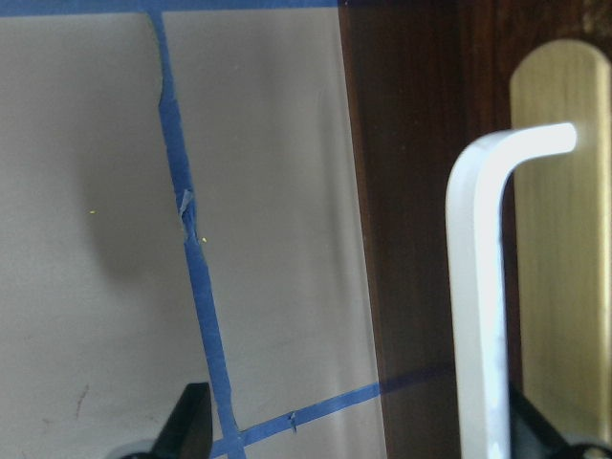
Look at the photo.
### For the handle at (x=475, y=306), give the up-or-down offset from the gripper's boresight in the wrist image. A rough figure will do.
You need 42 mm up.

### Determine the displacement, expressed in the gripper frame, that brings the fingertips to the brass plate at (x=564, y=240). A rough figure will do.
58 mm right, 59 mm up and 33 mm back, gripper frame.

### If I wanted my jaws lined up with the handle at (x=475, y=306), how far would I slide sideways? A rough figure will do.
Roughly 32 mm right for the handle at (x=475, y=306).

